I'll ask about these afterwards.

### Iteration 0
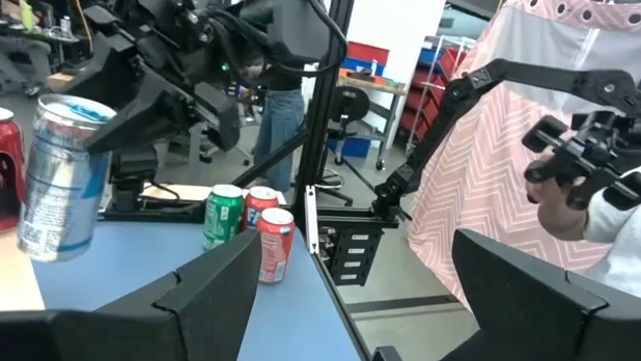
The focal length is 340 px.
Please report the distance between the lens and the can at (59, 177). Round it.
0.27 m
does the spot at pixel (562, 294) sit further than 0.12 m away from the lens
no
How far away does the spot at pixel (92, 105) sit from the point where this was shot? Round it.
0.29 m
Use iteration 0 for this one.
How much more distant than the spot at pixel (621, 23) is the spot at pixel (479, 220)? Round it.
0.58 m

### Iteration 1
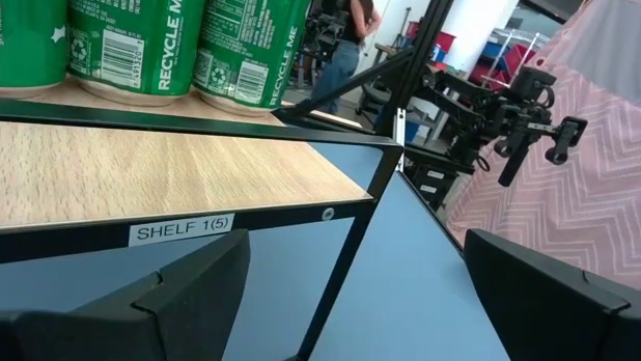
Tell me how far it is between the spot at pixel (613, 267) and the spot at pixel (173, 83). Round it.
2.48 m
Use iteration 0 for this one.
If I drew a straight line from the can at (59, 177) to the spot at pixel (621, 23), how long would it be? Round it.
2.07 m
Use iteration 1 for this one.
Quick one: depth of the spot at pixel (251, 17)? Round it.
0.19 m
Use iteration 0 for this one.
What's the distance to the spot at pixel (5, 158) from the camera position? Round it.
0.32 m
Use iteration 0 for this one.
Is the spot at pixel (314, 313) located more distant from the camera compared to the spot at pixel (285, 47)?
yes
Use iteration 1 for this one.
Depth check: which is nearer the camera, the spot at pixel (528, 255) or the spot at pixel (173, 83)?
the spot at pixel (528, 255)
